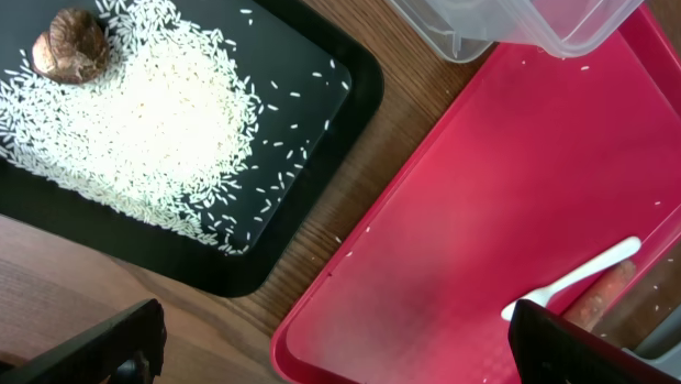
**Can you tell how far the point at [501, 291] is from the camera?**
0.353 m

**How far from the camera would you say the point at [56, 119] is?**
0.217 m

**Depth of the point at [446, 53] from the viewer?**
0.247 m

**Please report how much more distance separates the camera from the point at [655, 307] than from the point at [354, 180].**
0.142 m

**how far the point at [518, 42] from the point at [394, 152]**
0.114 m

